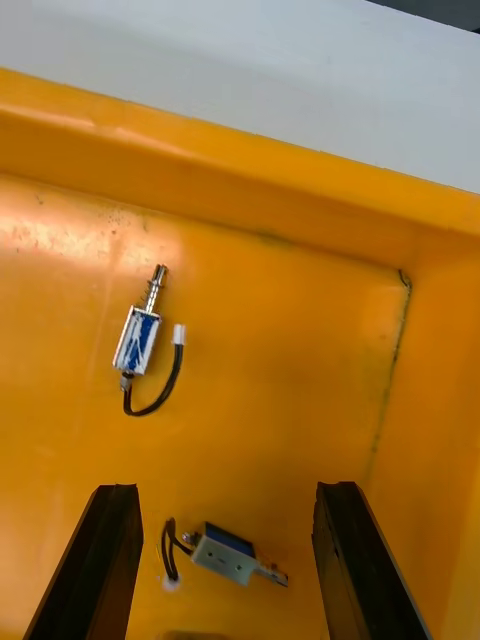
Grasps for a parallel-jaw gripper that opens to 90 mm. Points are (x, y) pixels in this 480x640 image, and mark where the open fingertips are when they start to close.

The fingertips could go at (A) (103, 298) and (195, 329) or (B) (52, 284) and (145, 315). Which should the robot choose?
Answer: A

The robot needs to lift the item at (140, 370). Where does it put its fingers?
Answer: [[103, 328], [179, 349]]

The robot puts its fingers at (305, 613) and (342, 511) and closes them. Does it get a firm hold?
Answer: No

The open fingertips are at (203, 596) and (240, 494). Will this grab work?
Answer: Yes

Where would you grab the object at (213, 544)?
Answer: [[224, 586], [249, 514]]

